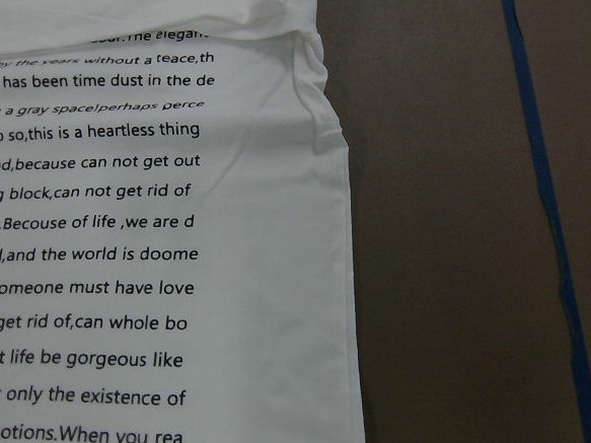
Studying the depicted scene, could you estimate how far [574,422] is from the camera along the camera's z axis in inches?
10.39

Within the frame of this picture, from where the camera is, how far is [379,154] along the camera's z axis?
1.045 ft

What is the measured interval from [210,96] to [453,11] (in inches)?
7.43

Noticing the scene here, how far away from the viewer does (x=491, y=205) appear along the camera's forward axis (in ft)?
0.99

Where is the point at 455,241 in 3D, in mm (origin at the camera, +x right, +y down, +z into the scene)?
(101, 13, 298)

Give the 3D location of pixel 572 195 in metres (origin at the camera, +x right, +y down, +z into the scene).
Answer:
(0.176, -0.017, 0.301)

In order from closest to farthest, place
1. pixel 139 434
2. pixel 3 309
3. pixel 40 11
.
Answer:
pixel 139 434
pixel 3 309
pixel 40 11

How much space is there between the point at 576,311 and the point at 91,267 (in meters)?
0.30

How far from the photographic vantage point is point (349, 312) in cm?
28.9

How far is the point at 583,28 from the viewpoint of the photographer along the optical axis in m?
0.33

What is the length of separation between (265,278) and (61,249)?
141mm

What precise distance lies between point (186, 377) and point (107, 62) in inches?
9.38

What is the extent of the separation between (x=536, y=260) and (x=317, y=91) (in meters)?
0.18

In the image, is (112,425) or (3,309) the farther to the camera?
(3,309)

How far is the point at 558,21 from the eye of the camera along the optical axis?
33.7 cm

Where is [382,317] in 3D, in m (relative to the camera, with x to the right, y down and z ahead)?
(0.053, 0.059, 0.288)

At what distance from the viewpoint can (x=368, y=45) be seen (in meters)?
0.34

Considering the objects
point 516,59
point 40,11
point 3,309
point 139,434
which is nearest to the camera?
point 139,434

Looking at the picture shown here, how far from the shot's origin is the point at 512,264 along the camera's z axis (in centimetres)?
29.1

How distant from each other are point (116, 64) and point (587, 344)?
36.7 cm

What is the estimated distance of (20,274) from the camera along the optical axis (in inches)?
12.22
